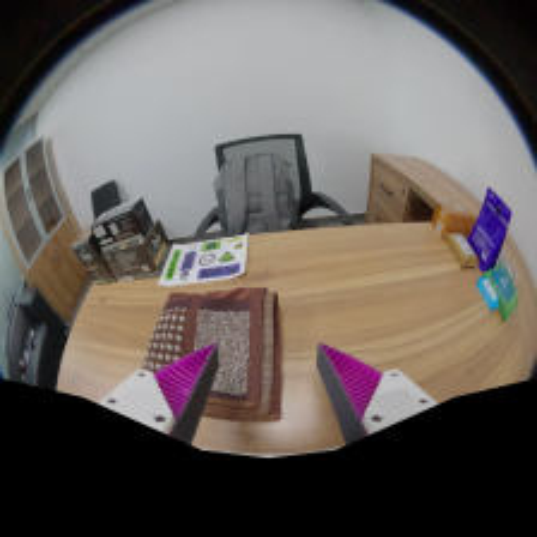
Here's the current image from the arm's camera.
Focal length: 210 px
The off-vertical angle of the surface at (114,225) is 5 degrees.
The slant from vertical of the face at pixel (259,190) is 35 degrees.
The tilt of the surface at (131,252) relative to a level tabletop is 85 degrees.
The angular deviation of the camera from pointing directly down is 46 degrees.
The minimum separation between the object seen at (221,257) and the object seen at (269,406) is 11.4 cm.
